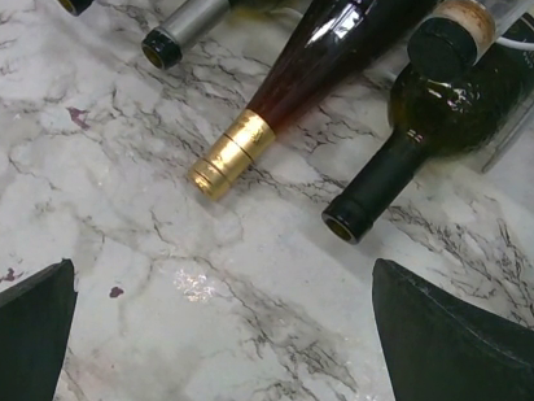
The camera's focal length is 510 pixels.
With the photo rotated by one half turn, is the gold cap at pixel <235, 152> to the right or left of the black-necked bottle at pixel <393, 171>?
right
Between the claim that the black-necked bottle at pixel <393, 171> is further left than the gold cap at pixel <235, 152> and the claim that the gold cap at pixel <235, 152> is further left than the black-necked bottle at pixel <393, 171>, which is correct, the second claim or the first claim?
the second claim
